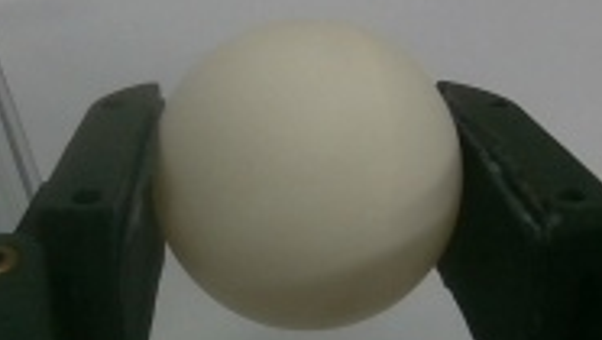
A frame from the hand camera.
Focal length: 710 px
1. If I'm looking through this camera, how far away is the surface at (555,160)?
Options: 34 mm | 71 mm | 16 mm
71 mm
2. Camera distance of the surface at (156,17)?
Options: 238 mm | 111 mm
238 mm
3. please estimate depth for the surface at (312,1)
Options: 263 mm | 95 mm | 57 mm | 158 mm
263 mm
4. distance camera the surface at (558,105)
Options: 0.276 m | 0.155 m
0.276 m
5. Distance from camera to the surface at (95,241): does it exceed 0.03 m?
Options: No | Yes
Yes
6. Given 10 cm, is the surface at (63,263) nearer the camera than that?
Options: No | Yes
Yes
